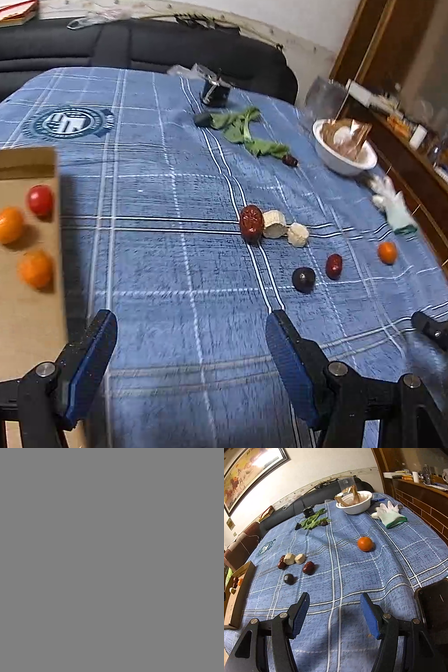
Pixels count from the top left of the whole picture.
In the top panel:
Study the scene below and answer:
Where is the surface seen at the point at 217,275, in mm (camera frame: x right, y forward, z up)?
(-6, 251, -48)

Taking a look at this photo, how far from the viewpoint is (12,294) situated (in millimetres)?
161

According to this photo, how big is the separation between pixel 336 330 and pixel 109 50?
1.39 meters

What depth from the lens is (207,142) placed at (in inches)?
16.44

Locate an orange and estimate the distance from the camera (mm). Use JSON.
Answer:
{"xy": [386, 252], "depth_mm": 350}

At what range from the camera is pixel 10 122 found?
0.32 meters

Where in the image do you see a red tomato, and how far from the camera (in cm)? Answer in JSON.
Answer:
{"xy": [40, 198], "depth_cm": 21.3}

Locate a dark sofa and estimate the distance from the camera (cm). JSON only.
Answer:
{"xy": [104, 50], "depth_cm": 102.2}

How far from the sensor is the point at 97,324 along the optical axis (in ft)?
0.30

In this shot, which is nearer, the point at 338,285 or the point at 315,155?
the point at 338,285

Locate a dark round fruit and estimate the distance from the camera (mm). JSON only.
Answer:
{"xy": [303, 279], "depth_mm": 262}

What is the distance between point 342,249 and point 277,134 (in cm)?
30.0

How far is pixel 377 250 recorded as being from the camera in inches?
14.56

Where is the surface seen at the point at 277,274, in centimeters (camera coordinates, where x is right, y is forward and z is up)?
(5.6, 27.5, -5.1)

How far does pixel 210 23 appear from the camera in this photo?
119.1 cm

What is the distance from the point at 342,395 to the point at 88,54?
57.49 inches

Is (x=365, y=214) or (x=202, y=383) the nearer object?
(x=202, y=383)

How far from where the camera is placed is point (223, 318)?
0.22 metres

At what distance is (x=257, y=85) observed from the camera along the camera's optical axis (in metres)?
1.28

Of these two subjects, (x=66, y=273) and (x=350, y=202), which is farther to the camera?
(x=350, y=202)

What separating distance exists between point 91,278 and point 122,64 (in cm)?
125.4

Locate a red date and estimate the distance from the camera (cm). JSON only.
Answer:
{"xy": [252, 224], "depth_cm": 28.7}
